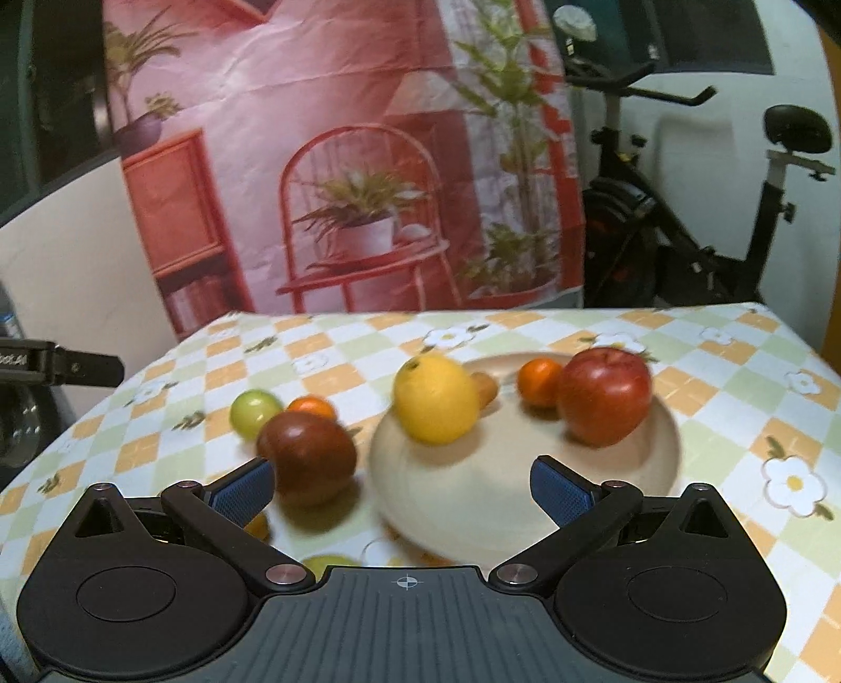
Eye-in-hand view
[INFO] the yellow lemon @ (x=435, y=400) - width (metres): 0.055
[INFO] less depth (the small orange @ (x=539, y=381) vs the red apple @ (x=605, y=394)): red apple
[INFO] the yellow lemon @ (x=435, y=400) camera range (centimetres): 23.5
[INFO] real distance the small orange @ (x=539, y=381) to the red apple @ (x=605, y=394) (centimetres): 6.3
